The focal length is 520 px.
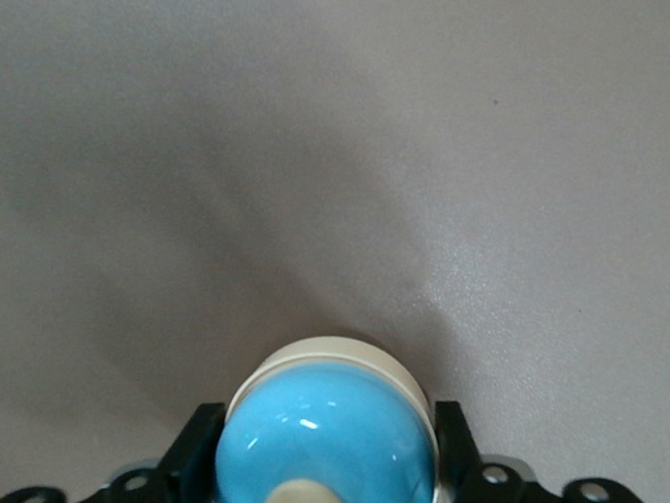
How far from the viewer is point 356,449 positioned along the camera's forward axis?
120 millimetres

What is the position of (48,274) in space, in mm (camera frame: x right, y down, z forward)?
(-84, 7, 156)

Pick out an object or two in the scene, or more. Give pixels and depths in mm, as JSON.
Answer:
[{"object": "bell", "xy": [328, 462], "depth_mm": 118}]

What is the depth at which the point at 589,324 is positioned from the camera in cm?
15.9

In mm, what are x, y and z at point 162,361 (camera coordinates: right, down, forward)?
(-52, 33, 159)

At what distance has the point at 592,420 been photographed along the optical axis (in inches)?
6.37

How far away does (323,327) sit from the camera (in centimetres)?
15.8

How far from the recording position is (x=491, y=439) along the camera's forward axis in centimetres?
16.2

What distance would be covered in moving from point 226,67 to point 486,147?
81 millimetres

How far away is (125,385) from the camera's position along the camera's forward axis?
0.522 ft

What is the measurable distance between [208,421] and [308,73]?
103 millimetres

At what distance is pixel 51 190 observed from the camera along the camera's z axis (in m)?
0.15

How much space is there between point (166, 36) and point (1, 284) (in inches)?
3.44

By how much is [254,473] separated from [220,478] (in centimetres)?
1.2

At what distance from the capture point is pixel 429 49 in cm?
15.0
